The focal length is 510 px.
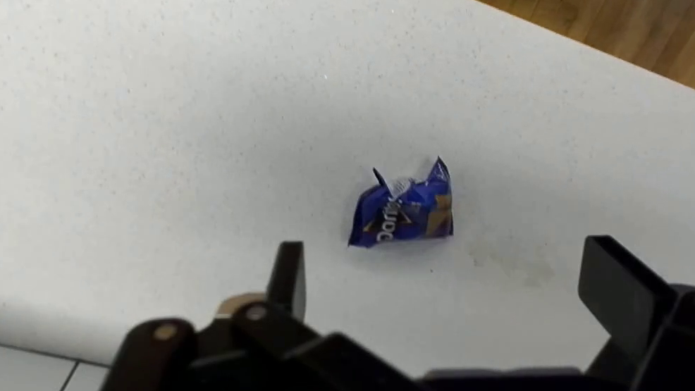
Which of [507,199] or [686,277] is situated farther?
[686,277]

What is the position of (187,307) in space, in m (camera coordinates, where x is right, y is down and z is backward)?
(-0.218, 0.153, -0.698)

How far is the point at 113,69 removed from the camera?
1.860 ft

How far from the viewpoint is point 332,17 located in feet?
1.847

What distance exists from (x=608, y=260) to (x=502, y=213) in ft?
1.799

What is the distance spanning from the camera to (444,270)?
706 mm

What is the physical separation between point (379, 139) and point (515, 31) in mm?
195

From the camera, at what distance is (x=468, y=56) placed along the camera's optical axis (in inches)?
23.23

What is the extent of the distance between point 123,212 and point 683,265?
0.765 meters

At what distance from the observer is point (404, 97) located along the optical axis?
0.603 metres

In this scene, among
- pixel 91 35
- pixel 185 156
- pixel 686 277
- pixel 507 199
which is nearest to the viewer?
pixel 91 35

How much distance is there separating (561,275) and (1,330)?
77.4 cm

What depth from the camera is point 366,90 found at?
59.7 cm

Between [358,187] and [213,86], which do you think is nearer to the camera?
[213,86]

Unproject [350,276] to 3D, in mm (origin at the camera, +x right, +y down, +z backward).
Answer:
(4, 110, -698)

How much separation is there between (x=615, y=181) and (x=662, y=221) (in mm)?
101

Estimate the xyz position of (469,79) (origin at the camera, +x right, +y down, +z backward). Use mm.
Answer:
(142, -135, -601)

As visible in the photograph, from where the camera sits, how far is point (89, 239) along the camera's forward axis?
0.647 metres

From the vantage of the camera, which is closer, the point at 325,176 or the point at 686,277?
the point at 325,176

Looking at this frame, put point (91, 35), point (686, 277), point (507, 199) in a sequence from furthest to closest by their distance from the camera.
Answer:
point (686, 277) > point (507, 199) > point (91, 35)

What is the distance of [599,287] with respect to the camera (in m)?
0.150

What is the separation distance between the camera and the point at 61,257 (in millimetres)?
654

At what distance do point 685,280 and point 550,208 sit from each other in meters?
0.252
